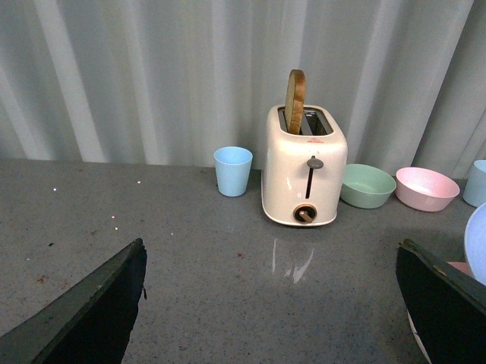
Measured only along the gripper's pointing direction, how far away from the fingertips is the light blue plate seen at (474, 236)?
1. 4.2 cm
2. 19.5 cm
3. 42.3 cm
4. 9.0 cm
2
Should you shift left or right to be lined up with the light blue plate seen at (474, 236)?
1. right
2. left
1
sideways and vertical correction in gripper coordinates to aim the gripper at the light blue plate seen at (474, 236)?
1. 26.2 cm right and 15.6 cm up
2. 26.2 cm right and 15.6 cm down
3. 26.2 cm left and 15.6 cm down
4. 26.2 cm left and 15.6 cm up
2
